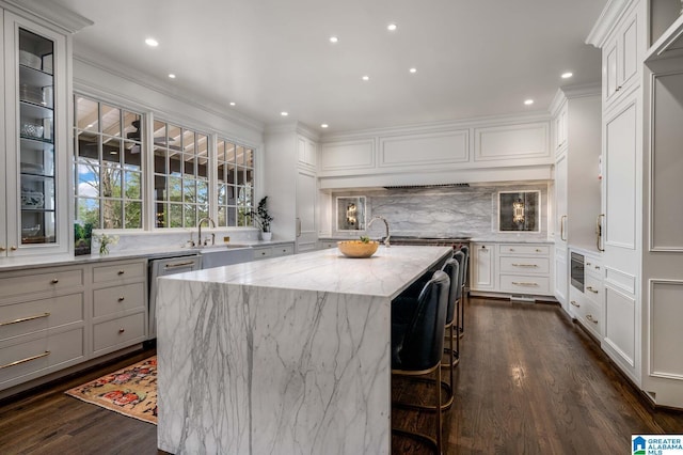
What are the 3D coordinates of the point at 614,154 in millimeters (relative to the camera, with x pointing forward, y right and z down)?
(2824, 2104, -564)

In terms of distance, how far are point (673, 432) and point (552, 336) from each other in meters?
1.72

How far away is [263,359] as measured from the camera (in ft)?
5.25

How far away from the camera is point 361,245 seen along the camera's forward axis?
2.79m

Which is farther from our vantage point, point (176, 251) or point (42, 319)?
point (176, 251)

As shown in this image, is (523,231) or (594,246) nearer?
(594,246)

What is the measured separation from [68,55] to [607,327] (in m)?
4.81

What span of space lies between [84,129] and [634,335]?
486 cm

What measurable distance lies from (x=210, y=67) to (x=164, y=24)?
83cm

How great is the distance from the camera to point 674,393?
2219mm

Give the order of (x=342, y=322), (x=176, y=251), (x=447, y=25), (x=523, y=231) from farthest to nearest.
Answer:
(x=523, y=231), (x=176, y=251), (x=447, y=25), (x=342, y=322)

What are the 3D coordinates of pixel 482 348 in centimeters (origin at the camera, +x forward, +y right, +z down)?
(332, 128, 110)

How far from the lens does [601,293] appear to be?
307cm

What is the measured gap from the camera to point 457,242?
18.0 ft

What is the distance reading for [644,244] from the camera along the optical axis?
229 centimetres

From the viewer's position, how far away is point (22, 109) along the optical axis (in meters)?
2.65

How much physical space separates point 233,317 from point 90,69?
3.21 m

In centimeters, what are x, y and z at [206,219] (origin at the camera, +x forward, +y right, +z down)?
(490, -181, -11)

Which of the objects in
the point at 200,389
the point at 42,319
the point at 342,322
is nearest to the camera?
the point at 342,322

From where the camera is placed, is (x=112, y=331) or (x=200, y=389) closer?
(x=200, y=389)

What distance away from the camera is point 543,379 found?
265cm

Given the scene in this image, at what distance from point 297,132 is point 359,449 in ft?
16.7

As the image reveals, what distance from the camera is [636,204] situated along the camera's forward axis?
240cm
